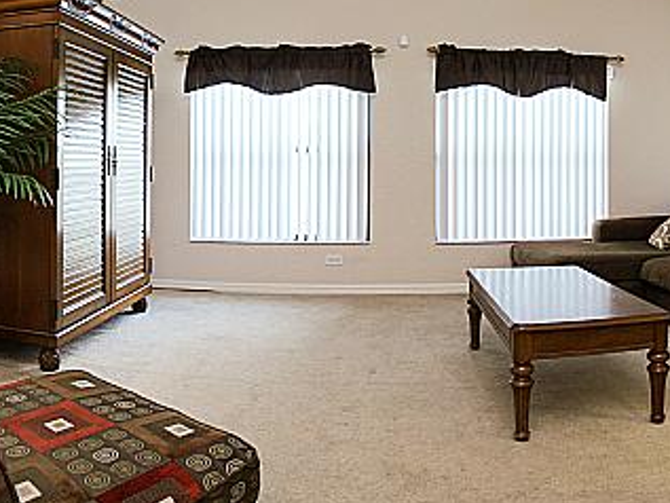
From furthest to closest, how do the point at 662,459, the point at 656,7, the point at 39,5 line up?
the point at 656,7 → the point at 39,5 → the point at 662,459

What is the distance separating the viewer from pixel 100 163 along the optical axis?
15.9 feet

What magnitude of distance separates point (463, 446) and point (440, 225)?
11.8 ft

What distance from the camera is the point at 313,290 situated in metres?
6.54

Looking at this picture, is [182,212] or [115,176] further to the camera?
[182,212]

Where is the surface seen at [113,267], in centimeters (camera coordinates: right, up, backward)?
(-128, -7, -508)

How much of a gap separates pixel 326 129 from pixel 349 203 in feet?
2.07

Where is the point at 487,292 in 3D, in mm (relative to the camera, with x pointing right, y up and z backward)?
(741, -199, -3824)

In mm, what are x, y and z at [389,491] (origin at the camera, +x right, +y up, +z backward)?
(191, -765, -2671)

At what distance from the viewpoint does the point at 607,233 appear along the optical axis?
5.95 metres

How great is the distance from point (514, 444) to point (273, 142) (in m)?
4.10

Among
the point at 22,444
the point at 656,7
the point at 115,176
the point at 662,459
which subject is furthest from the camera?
the point at 656,7

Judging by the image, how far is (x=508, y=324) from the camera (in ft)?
10.3

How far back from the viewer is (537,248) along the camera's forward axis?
5.51 metres

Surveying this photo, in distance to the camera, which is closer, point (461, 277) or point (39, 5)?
point (39, 5)

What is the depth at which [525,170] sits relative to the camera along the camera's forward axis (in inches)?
254

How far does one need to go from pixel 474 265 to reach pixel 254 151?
2018 millimetres

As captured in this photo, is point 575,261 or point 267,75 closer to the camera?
point 575,261

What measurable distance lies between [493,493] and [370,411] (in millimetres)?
978

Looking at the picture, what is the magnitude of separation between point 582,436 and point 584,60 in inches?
160

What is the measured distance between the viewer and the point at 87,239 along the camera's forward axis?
4724 millimetres

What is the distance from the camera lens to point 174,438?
199cm

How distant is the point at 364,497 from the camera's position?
264 cm
